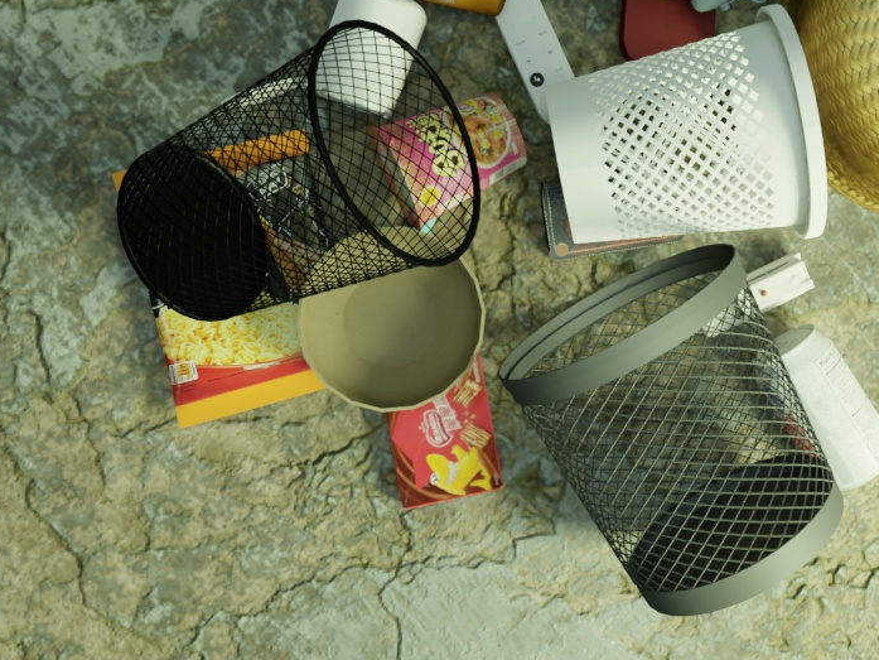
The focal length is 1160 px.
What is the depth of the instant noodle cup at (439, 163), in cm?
98.8
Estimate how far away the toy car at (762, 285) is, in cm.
105.3
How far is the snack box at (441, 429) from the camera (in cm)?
101.0
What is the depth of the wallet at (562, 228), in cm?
104.2
